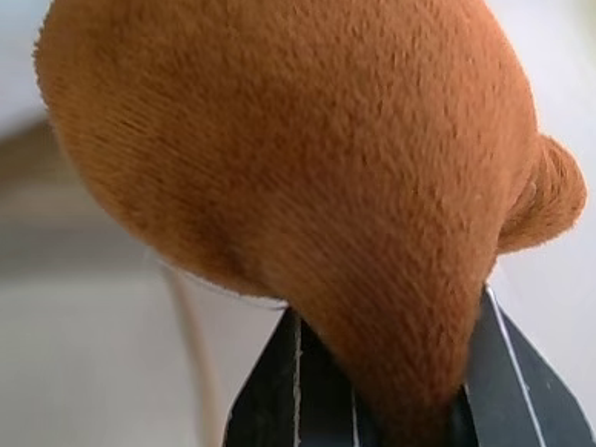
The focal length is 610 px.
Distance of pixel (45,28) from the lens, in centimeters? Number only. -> 8.0
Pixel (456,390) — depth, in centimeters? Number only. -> 6.3
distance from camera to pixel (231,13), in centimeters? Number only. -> 6.5
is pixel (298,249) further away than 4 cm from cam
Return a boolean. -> true
